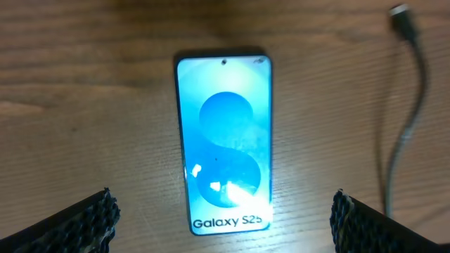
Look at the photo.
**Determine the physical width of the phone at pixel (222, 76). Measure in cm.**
7.5 cm

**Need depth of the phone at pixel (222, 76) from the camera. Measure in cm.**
17.8 cm

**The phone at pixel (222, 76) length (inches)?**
6.3 in

